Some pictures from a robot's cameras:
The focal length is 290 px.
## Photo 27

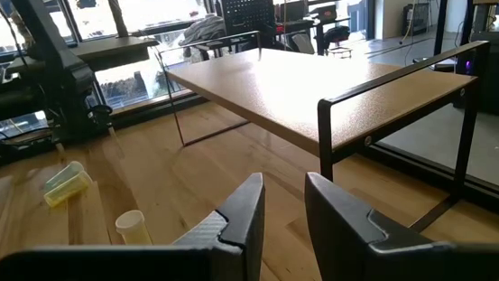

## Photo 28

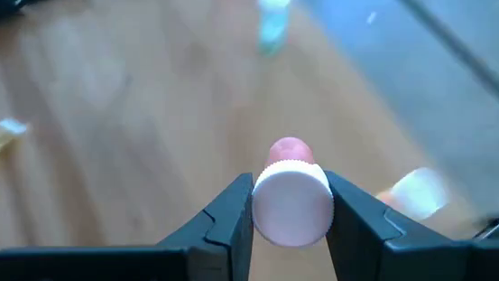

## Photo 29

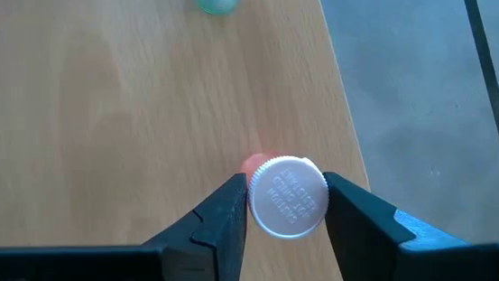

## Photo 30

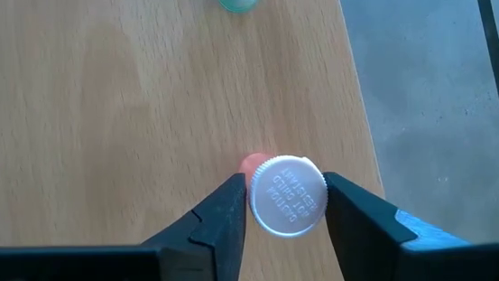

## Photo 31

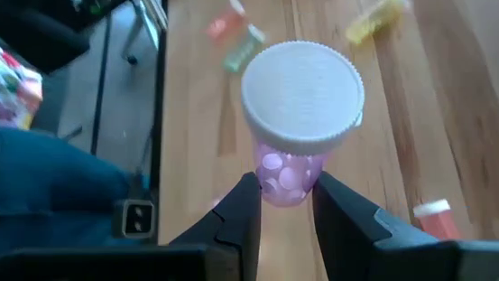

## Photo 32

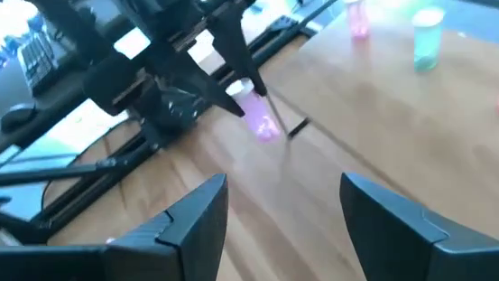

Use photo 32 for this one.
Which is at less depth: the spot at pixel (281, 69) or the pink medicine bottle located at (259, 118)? pink medicine bottle located at (259, 118)
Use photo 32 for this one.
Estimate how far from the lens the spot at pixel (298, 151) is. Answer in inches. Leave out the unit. 20.2
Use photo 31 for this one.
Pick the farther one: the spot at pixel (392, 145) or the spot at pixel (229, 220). spot at pixel (392, 145)
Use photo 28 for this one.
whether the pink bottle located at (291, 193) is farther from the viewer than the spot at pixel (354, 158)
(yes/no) No.
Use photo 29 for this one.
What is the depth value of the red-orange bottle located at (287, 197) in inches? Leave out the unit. 3.8
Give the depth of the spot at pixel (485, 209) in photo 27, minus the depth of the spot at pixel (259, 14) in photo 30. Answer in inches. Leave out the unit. 6.3
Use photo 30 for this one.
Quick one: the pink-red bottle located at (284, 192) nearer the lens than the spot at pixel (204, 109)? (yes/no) Yes.
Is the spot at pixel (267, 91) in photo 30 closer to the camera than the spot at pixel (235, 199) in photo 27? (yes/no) No.
